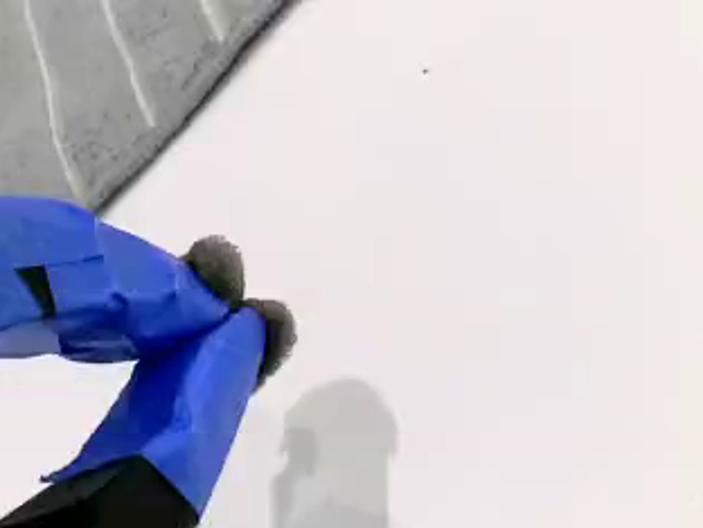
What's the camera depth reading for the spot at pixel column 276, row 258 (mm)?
It's about 178 mm away.

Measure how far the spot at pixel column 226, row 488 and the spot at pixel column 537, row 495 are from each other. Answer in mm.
About 59 mm.

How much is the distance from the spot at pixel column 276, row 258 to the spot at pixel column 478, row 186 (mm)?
Approximately 43 mm.

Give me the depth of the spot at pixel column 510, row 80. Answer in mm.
Its depth is about 154 mm.

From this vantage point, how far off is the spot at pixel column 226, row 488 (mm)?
172 mm, roughly.

